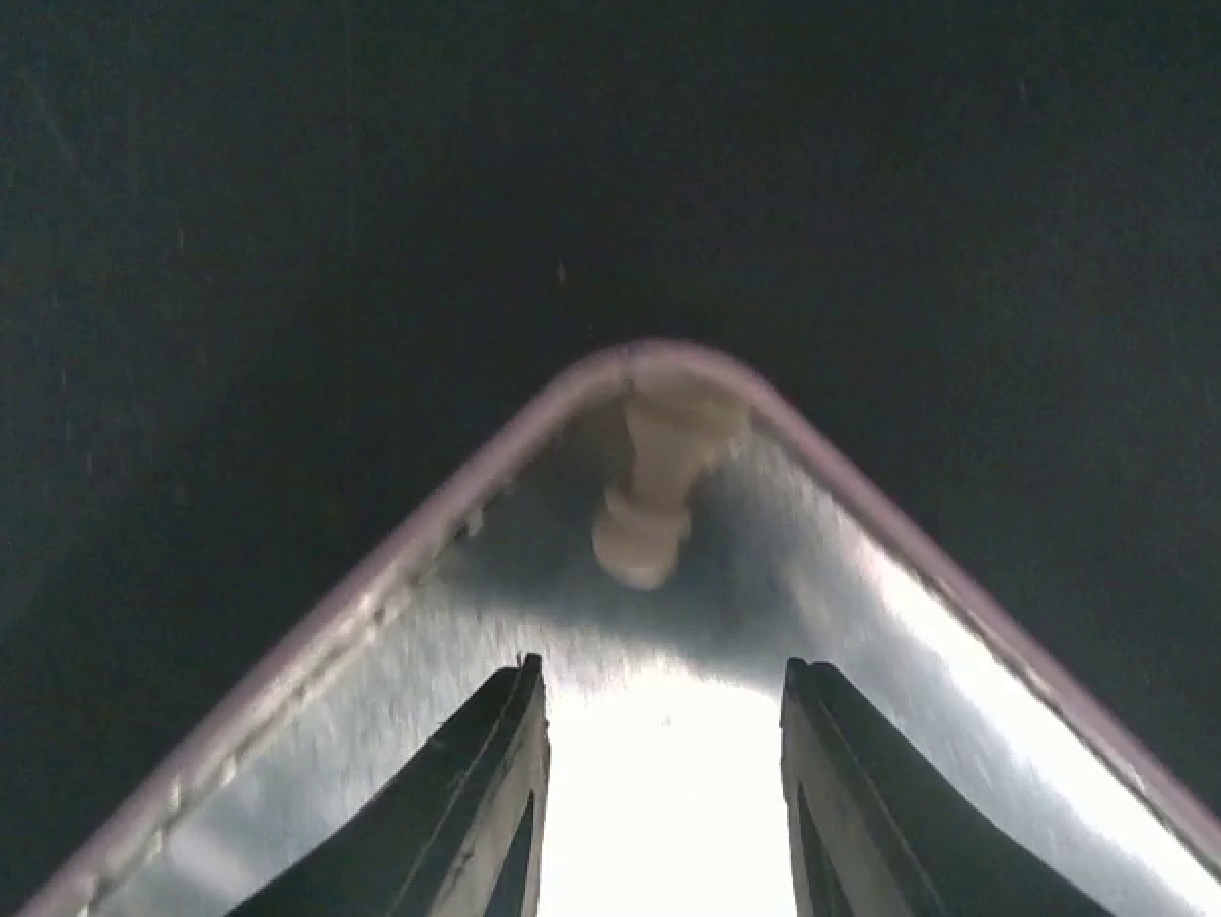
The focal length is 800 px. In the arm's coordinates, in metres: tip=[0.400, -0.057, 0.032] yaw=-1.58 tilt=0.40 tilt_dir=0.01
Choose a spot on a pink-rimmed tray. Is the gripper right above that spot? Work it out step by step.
Pink-rimmed tray: at (366, 593)
Going straight down, the gripper lands at: (664, 647)
Gap right in the image ≈ -0.045 m
Gap up in the image ≈ 0.008 m
Image right, in the arm's axes = (cos(yaw), sin(yaw)) = (cos(-1.58), sin(-1.58)) = (-0.009, -1.000)
Image up, in the arm's axes = (-sin(yaw), cos(yaw)) = (1.000, -0.009)
Move = gap right · image right + gap up · image up = -0.045 · (-0.009, -1.000) + 0.008 · (1.000, -0.009) = (0.008, 0.045) m
Target = tip + move = (0.400, -0.057) + (0.008, 0.045) = (0.408, -0.012) m
Length of the move = √(0.008² + 0.045²) = 0.046 m
Lined up (within 0.02 m)? 0.046 ≥ 0.02, so no
